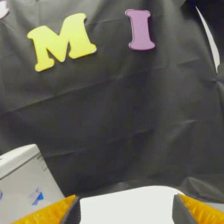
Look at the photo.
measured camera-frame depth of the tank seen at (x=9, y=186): 46.3 centimeters.
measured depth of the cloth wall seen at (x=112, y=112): 111.3 centimeters.
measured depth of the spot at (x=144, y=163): 117.1 centimeters.
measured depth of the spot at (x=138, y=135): 113.5 centimeters.
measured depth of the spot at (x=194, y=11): 81.4 centimeters.
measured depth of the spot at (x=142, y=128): 112.6 centimeters.
